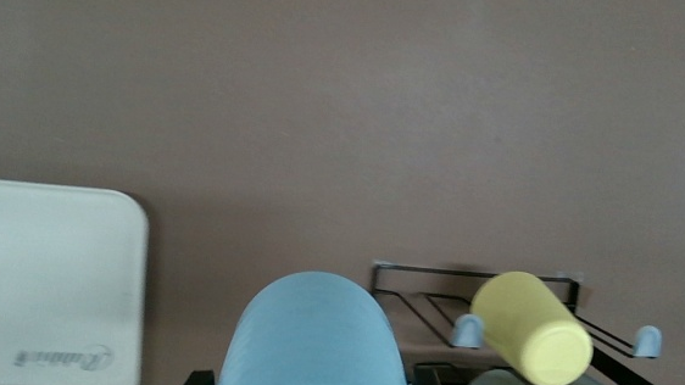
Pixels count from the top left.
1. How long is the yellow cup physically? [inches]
4.0 inches
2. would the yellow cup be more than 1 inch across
yes
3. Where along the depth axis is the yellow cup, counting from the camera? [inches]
14.3 inches
